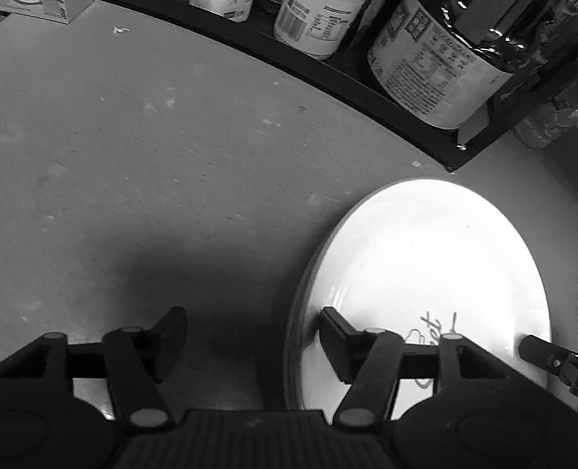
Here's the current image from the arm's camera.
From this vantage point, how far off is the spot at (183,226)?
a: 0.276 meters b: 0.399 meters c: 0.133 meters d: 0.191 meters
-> d
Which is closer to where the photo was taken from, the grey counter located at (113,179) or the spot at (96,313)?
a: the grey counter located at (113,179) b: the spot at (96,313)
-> b
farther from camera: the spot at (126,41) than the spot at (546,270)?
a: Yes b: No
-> b
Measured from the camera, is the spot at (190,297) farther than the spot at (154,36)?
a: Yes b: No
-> b
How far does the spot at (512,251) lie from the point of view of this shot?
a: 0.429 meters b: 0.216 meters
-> b
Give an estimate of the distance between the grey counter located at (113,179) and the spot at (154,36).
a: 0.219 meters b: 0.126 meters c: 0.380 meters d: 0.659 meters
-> b
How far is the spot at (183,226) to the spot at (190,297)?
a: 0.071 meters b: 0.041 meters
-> b
